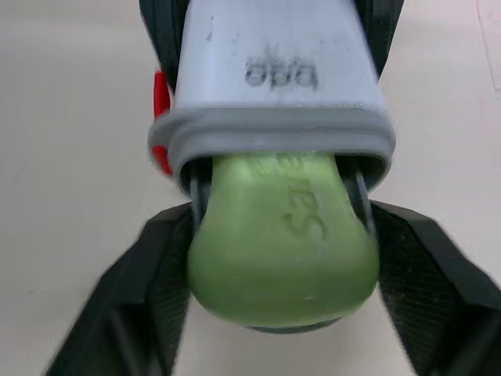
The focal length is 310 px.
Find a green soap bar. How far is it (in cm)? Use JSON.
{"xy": [282, 254], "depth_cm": 6.9}
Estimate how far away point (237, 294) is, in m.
0.069
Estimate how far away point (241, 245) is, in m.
0.069
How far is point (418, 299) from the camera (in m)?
0.069
